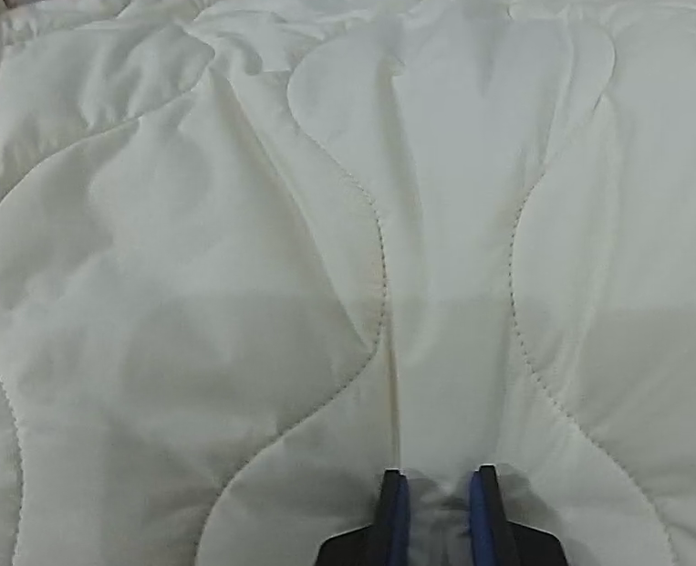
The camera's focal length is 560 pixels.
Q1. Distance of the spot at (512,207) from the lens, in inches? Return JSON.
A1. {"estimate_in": 5.3}

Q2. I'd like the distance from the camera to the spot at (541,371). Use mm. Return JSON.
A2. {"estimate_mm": 118}

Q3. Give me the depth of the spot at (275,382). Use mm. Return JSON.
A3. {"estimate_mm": 131}

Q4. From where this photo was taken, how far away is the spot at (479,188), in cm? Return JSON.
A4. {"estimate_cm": 14.1}

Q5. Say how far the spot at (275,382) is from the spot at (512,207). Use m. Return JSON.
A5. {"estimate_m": 0.071}

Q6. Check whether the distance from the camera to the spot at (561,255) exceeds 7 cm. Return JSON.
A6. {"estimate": true}

